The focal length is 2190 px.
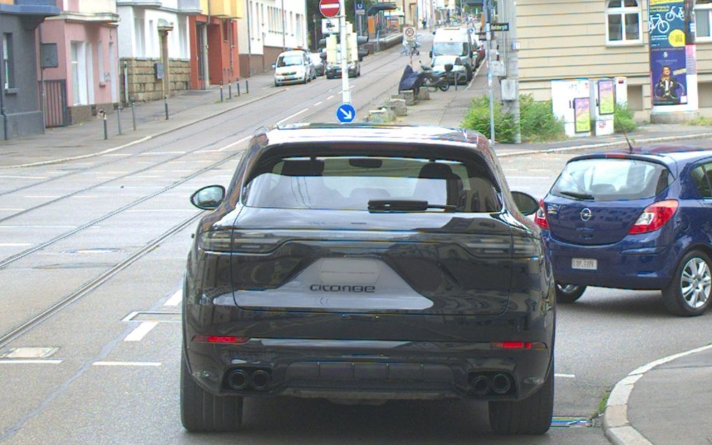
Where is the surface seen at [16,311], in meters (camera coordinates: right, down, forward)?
(-2.96, 0.77, 19.18)

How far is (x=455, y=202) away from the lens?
1071cm

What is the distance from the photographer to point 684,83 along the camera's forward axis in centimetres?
6348

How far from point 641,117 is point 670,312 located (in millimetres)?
39365

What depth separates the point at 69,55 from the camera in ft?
247

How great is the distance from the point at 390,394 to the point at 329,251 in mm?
753

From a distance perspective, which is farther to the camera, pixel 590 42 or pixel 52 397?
pixel 590 42

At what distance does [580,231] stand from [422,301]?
29.4 ft

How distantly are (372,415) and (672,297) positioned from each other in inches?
328

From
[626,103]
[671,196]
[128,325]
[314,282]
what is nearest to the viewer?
[314,282]

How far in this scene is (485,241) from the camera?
1060cm

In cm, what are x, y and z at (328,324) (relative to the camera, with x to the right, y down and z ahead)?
(-13, 48, 1050)

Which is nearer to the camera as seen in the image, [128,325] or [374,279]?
[374,279]

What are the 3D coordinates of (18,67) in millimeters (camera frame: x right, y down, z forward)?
(-10771, -4896, 69951)

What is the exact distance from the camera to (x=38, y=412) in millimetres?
12612

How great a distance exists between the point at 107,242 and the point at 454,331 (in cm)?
1706

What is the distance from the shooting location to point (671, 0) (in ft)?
208

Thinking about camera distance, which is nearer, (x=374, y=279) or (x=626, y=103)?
(x=374, y=279)

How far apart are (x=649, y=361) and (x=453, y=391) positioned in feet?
19.0

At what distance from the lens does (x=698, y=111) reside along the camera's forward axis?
208ft

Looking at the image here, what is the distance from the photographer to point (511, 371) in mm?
10535

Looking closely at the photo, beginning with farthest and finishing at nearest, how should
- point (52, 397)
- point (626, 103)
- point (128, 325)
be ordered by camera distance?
1. point (626, 103)
2. point (128, 325)
3. point (52, 397)

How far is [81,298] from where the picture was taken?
66.9 feet
